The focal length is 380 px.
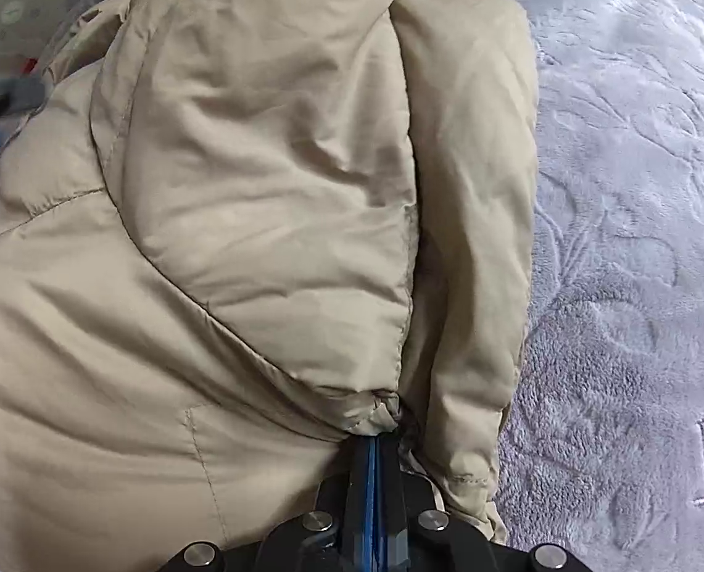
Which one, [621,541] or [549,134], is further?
[549,134]

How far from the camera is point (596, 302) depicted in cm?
11.4

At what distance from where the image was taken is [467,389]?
8.4 cm

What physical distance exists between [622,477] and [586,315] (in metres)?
0.058

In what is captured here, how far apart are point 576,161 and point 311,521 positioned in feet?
0.516

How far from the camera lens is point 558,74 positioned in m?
0.149

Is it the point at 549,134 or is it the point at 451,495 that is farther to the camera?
the point at 549,134

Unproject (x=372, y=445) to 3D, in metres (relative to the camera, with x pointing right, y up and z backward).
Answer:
(0.005, -0.040, -0.091)

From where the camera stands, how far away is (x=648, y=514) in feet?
0.273

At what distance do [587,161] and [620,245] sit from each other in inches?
1.55

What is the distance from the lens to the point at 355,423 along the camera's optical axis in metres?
0.090

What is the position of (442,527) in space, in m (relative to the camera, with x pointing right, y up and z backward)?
(0.018, -0.048, -0.063)

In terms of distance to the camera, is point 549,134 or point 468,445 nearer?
point 468,445

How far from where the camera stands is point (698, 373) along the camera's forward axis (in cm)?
9.4

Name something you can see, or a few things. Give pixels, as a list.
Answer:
- jacket (199, 237)

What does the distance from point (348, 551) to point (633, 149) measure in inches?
7.23

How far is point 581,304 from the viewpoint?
0.115 m

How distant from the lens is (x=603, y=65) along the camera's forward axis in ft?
0.480
